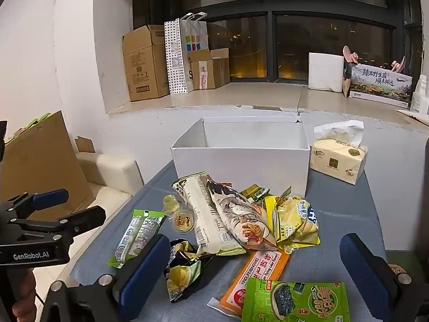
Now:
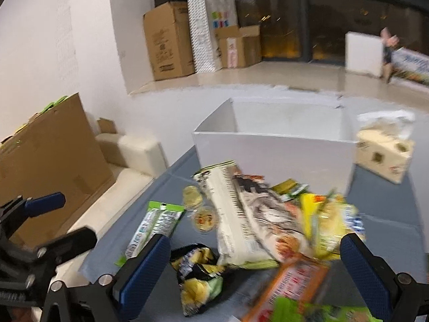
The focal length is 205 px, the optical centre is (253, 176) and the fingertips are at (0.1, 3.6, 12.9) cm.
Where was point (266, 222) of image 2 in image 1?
[234, 215]
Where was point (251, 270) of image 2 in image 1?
[224, 257]
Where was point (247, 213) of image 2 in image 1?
[218, 210]
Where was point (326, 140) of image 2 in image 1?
[284, 149]
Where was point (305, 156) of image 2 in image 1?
[265, 164]
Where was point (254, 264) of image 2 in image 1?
[226, 252]
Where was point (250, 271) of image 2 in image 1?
[224, 258]
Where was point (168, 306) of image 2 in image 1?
[156, 295]
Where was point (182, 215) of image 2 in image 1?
[163, 220]
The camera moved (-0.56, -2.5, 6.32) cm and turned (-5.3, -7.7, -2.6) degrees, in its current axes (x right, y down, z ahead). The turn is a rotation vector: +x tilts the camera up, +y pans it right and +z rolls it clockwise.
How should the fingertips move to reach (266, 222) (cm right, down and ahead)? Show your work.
Same point in image 1: (234, 215)
Lens distortion: small
With the camera's turn undone = (234, 215) rotated by (5.3, 7.7, 2.6) degrees = (260, 195)
Disparity in y = 195 - 222 = -27 px
Pixels from centre = 195 - 176 = 19 px
Depth = (focal length * move down - pixels from centre * move ahead) / disparity = (205 * (-2.5) - 19 * 6.32) / (-27) = (-512.5 - 120.08) / (-27) = -632.58 / (-27) = 23.4 cm
Right of the camera = (x - centre x) * depth / focal length = (266 - 253) * 23.4 / 205 = 1.5 cm
Down from the camera = (y - centre y) * depth / focal length = (222 - 176) * 23.4 / 205 = 5.3 cm
From the fingertips = (right, down, depth) - fingertips = (1.5, 5.3, 23.4) - (0.1, 3.6, 12.9) = (1.4, 1.7, 10.5) cm
Would the fingertips close on that exact spot? no
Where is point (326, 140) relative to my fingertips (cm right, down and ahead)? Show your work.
Same point in image 1: (284, 149)
Lens distortion: too large to triangulate
Depth by eye ≈ 29.8 cm
Right of the camera ≈ 11.3 cm
Down from the camera ≈ -5.6 cm
From the fingertips = (right, down, depth) - fingertips = (11.3, -5.6, 29.8) - (0.1, 3.6, 12.9) = (11.2, -9.2, 16.9) cm
Would the fingertips close on that exact spot? no
